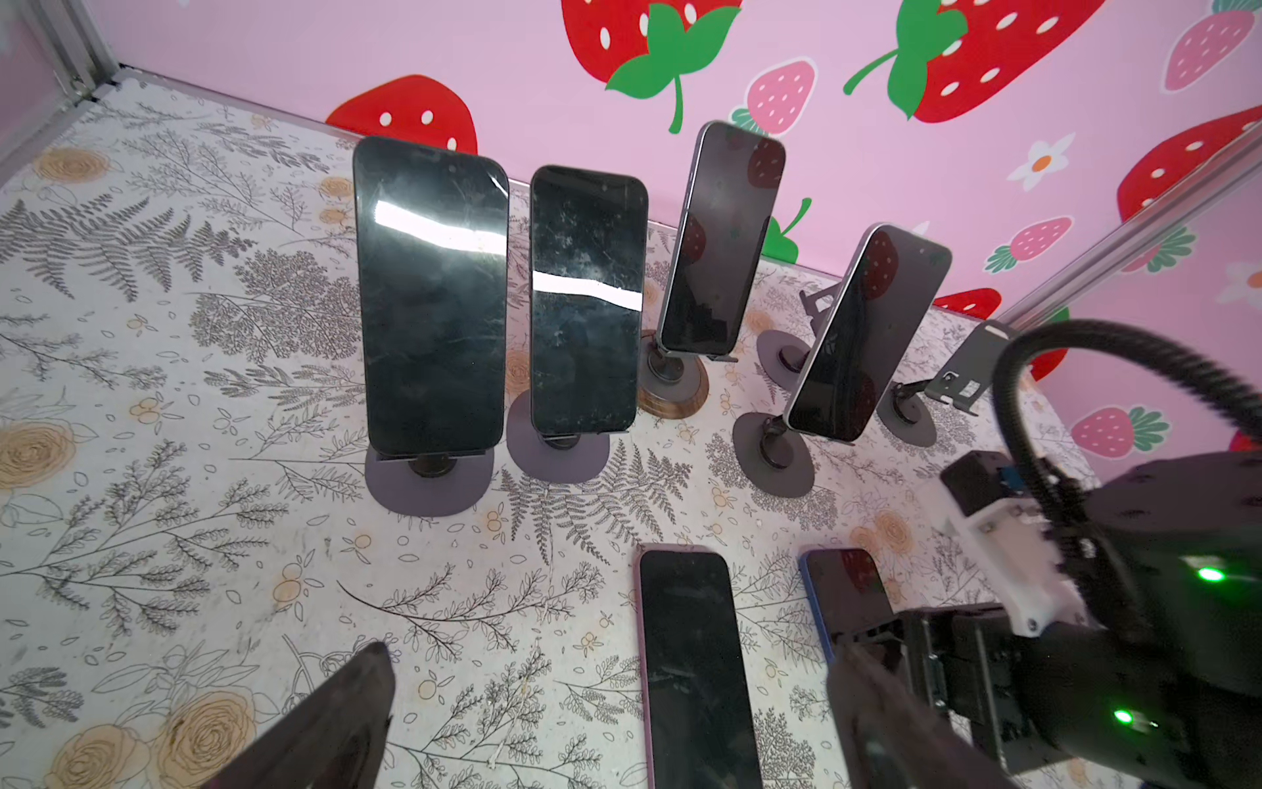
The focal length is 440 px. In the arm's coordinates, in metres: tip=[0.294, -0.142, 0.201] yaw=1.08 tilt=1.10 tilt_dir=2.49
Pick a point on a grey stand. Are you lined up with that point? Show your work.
Grey stand: pixel (773, 455)
Where the gripper would land if lowered vertically: (501, 718)
Gap right in the picture ≈ 0.216 m
Gap up in the picture ≈ 0.187 m
Picture right, in the arm's axes = (cos(yaw), sin(yaw)) = (cos(1.08), sin(1.08)) = (0.471, 0.882)
Picture up, in the arm's axes = (-sin(yaw), cos(yaw)) = (-0.882, 0.471)
Move = gap right × picture right + gap up × picture up = 0.216 × (0.471, 0.882) + 0.187 × (-0.882, 0.471) = (-0.063, 0.279) m
Goal = tip + move = (0.294, -0.142) + (-0.063, 0.279) = (0.231, 0.137) m
Distance to move = √((-0.063)² + 0.279²) = 0.286 m
Lined up (within 0.02 m)? 0.286 ≥ 0.02, so no
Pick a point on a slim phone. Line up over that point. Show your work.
Slim phone: pixel (738, 160)
Where the gripper would land if lowered vertically: (501, 718)
Gap right in the picture ≈ 0.099 m
Gap up in the picture ≈ 0.293 m
Picture right, in the arm's axes = (cos(yaw), sin(yaw)) = (cos(1.08), sin(1.08)) = (0.471, 0.882)
Picture up, in the arm's axes = (-sin(yaw), cos(yaw)) = (-0.882, 0.471)
Move = gap right × picture right + gap up × picture up = 0.099 × (0.471, 0.882) + 0.293 × (-0.882, 0.471) = (-0.212, 0.225) m
Goal = tip + move = (0.294, -0.142) + (-0.212, 0.225) = (0.082, 0.083) m
Distance to move = √((-0.212)² + 0.225²) = 0.309 m
Already lined up (within 0.02 m)? 0.309 ≥ 0.02, so no
